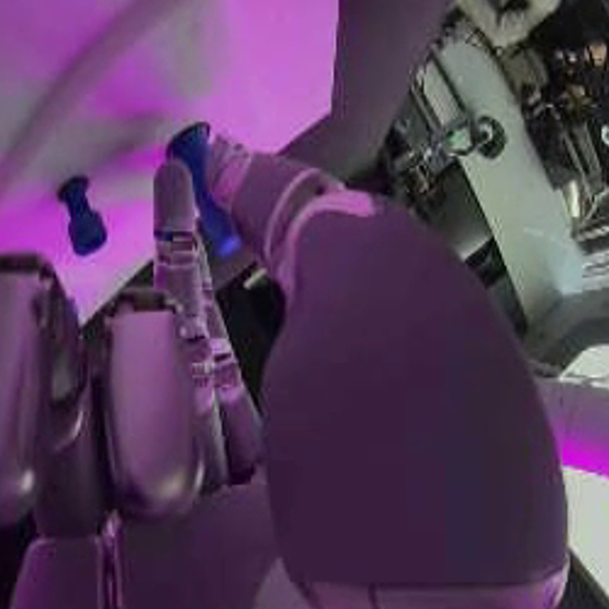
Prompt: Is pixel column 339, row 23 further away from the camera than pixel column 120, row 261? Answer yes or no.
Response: No.

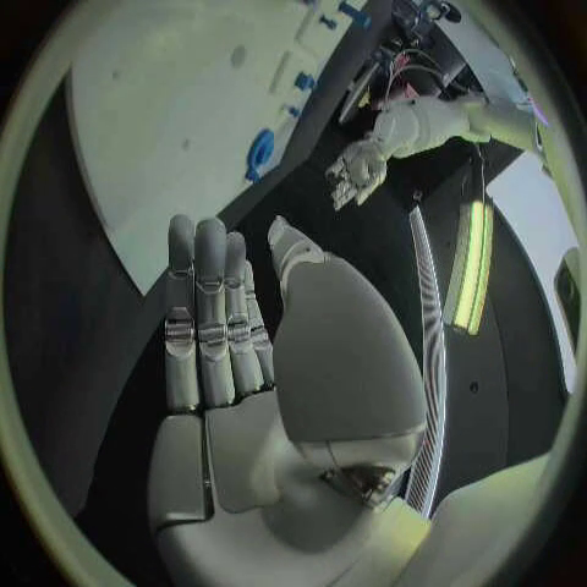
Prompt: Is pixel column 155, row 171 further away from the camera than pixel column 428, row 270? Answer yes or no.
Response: No.

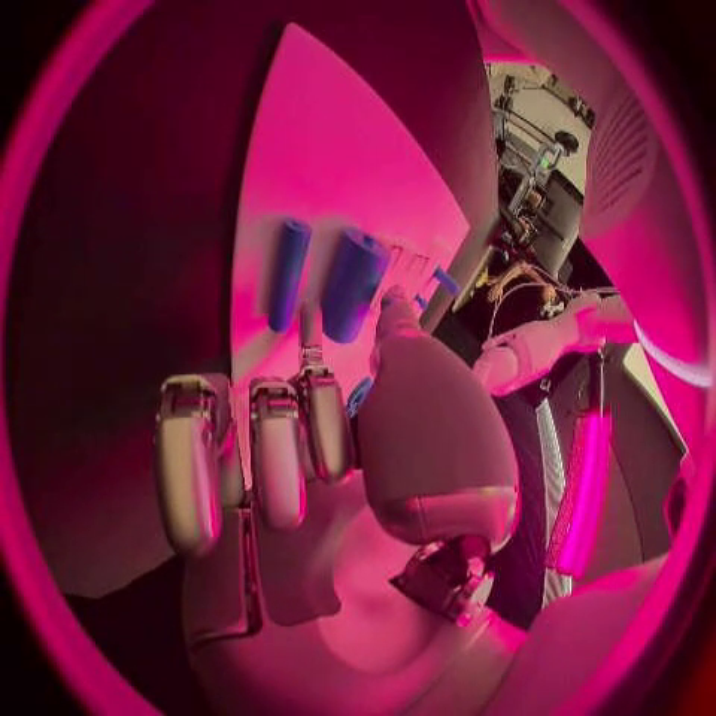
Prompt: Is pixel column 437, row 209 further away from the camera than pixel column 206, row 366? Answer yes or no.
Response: Yes.

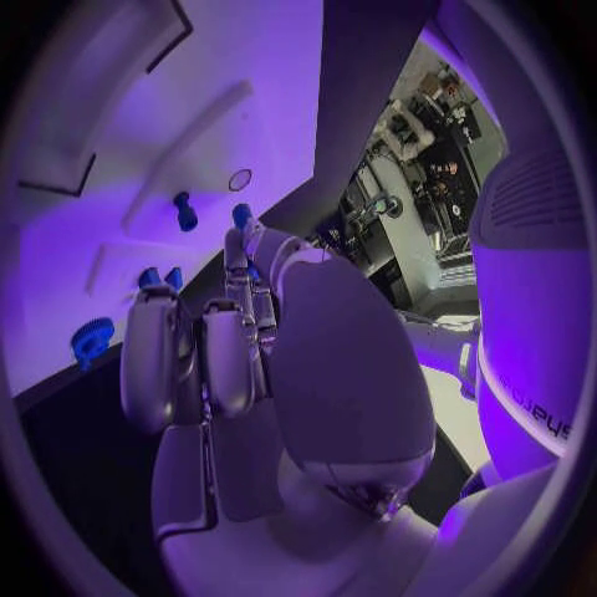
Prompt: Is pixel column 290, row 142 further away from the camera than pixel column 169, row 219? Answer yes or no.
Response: Yes.

